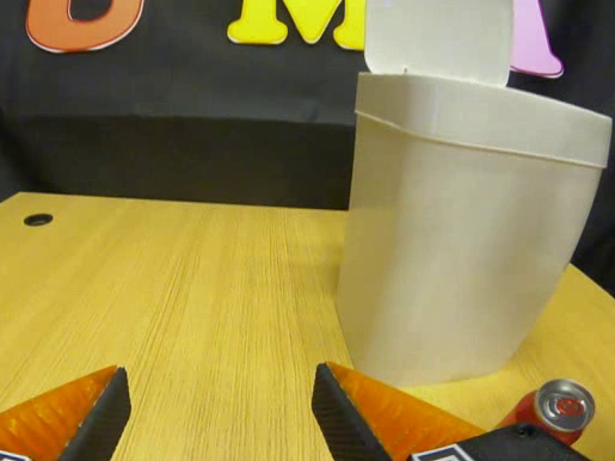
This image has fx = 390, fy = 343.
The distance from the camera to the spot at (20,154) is 58 cm.
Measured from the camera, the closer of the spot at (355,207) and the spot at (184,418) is the spot at (184,418).
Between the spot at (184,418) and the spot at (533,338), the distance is 40 cm.
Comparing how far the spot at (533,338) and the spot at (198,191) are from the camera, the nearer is the spot at (533,338).
